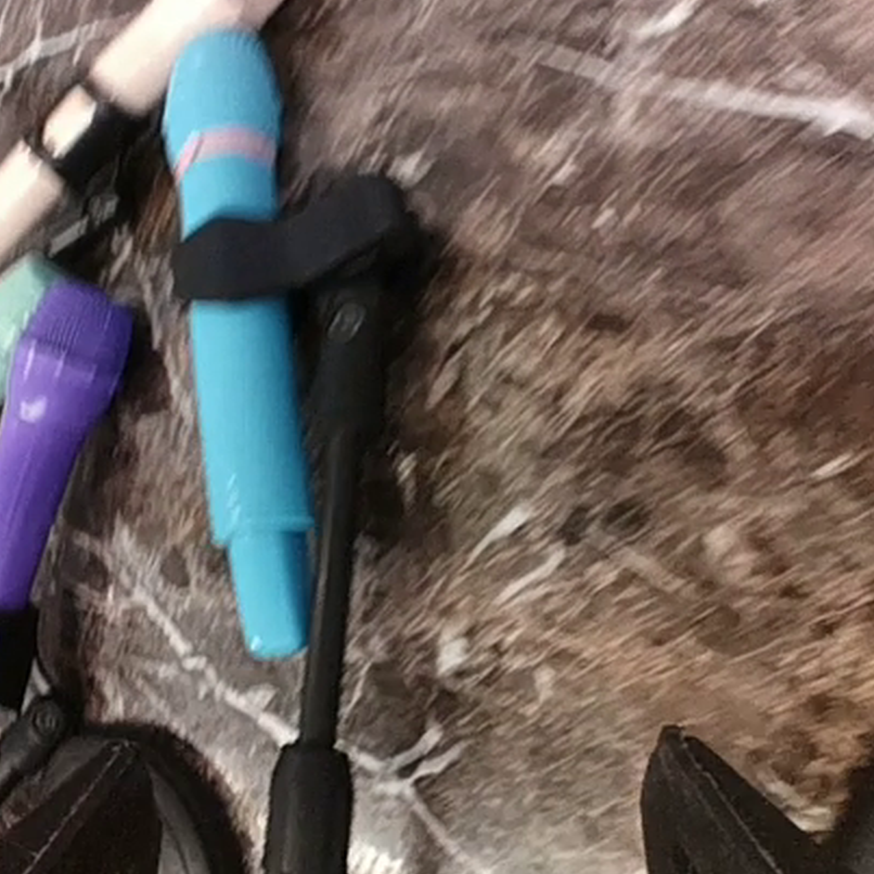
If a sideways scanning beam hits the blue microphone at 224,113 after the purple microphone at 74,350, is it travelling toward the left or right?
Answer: Right
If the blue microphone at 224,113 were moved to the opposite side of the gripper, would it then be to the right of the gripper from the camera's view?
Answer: Yes
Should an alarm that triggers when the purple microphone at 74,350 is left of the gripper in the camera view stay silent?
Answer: No
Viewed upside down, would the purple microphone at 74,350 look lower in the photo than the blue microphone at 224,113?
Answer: No
